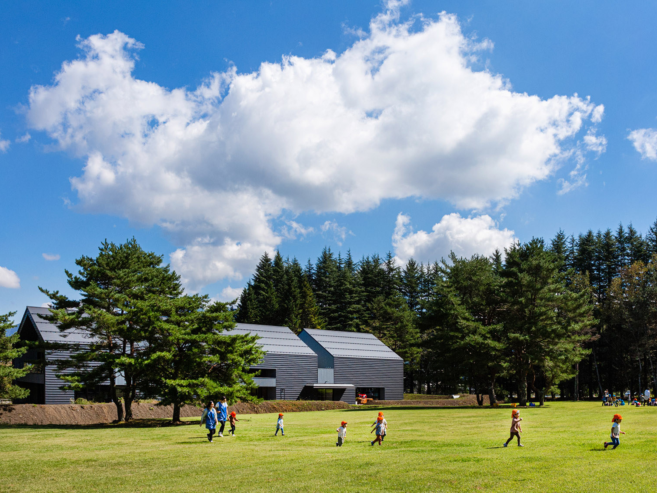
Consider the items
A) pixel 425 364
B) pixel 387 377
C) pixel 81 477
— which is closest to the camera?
pixel 81 477

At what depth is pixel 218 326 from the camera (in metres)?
31.4

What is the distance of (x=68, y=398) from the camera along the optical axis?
42.6 meters

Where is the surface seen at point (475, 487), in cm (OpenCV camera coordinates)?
(334, 547, 1163)

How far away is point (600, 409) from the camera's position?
41.3m

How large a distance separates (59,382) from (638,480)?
4267cm

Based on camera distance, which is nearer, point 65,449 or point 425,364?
point 65,449

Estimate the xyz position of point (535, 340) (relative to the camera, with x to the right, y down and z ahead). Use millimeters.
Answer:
(17229, 7805, 42685)

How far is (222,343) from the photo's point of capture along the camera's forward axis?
3095cm

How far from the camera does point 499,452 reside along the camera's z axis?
17.0 meters

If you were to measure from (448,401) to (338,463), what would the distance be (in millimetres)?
44163

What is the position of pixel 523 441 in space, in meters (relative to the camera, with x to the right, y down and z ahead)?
(7.72, 7.68, 20.23)

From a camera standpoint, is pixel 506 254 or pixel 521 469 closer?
pixel 521 469

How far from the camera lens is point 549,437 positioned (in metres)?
21.1

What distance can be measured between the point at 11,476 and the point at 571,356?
41.6 meters

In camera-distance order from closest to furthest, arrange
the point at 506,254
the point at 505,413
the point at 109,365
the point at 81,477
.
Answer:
the point at 81,477 → the point at 109,365 → the point at 505,413 → the point at 506,254

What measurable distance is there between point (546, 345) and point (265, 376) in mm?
27690

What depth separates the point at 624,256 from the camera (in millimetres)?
72123

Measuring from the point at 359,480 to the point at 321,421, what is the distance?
70.3 feet

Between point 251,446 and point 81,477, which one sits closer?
point 81,477

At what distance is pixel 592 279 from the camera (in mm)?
72383

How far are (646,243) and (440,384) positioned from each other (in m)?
35.3

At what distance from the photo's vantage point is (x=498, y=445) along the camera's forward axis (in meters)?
18.9
